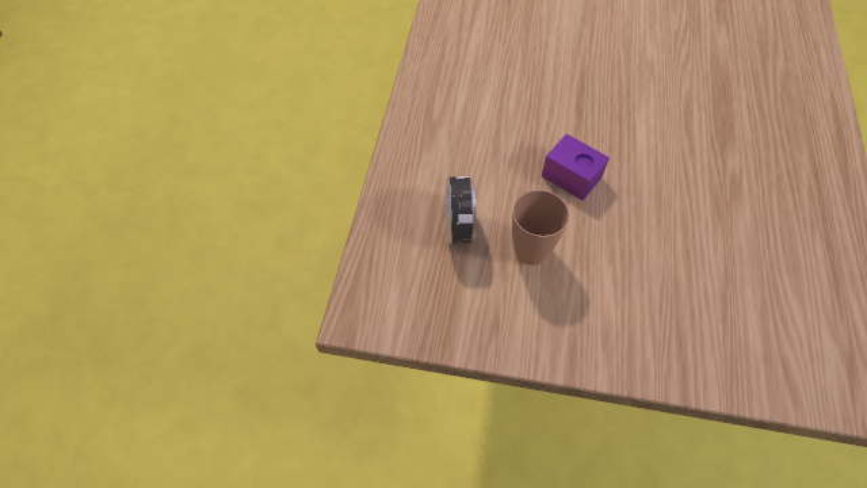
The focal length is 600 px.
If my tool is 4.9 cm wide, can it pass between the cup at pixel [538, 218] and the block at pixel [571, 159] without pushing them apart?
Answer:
Yes
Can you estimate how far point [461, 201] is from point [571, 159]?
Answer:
17.9 cm
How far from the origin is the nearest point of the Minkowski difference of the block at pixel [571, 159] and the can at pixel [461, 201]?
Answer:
11.0 cm
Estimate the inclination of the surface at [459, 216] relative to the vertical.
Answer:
46 deg
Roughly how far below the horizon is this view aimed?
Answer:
59 deg
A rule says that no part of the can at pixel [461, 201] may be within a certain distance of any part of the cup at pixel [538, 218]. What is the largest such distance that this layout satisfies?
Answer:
4.2 cm
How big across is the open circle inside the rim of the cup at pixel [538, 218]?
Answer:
6.3 cm
